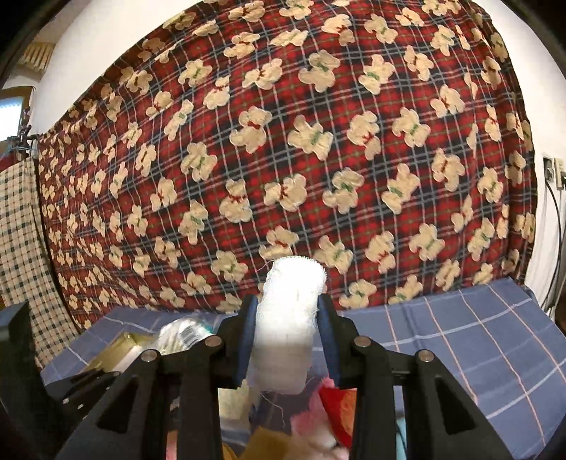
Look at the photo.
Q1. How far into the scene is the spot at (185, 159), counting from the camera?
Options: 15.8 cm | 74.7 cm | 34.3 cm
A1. 34.3 cm

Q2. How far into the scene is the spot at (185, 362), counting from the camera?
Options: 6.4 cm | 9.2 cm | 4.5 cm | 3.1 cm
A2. 6.4 cm

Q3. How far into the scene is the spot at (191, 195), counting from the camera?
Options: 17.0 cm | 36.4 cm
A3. 36.4 cm

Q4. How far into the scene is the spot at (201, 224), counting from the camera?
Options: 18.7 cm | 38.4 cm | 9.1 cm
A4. 38.4 cm

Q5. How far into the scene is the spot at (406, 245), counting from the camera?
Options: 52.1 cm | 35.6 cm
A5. 35.6 cm

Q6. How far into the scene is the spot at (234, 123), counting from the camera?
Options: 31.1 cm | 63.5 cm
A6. 31.1 cm

